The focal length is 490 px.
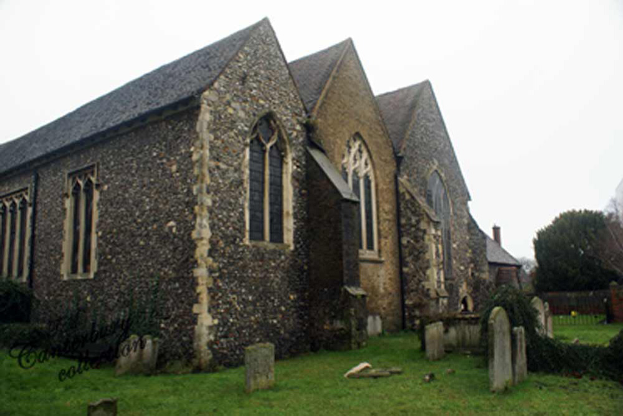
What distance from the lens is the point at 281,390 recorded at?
32.1ft

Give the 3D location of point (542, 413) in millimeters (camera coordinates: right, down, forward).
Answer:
(3577, 3191, 7629)

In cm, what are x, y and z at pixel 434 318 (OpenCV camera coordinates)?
(334, 300, 1336)

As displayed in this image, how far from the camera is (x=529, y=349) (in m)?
10.6

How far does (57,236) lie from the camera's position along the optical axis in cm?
1811

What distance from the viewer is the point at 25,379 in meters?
11.2

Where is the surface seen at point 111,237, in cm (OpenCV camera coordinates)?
(-624, 92, 1534)

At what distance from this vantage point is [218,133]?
44.2 ft

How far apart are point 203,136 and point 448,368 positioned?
328 inches

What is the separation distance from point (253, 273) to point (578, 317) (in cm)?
1899

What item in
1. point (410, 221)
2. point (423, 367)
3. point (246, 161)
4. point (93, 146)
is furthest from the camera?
point (410, 221)

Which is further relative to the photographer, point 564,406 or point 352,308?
point 352,308

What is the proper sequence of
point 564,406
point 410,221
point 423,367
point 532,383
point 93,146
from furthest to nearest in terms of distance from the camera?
1. point 410,221
2. point 93,146
3. point 423,367
4. point 532,383
5. point 564,406

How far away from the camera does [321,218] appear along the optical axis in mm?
15578

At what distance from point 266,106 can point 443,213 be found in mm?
12557

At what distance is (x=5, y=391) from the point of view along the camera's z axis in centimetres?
1034

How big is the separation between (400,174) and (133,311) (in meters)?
12.3

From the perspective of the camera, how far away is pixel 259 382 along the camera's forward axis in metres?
9.80

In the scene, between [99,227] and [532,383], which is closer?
[532,383]

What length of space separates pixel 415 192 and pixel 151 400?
14.8m

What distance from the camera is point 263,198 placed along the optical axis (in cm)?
1488

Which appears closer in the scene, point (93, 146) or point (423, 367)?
point (423, 367)

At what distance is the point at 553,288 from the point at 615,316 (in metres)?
12.5
